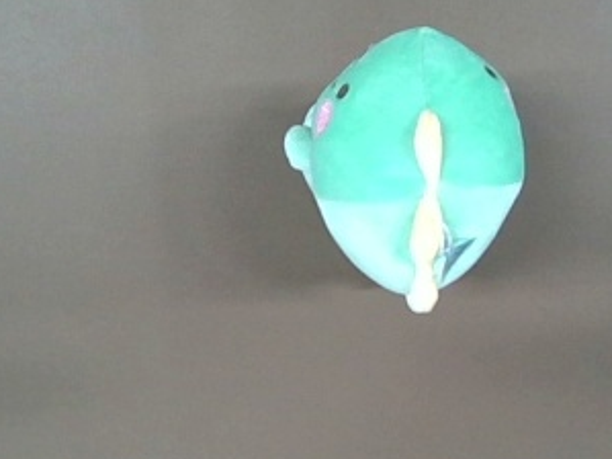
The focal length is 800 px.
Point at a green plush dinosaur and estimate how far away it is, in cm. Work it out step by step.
Position in the image: (408, 152)
Endpoints: (336, 240), (500, 77)
Size in the image = √((500 - 336)² + (240 - 77)²) = 231 px
True size ≈ 10.9 cm
Depth = focal length · true size / size in the image = 800 · 10.9 / 231 = 37.7 cm
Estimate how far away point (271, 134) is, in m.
0.52
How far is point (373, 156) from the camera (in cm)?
35.5
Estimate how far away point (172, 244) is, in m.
0.54
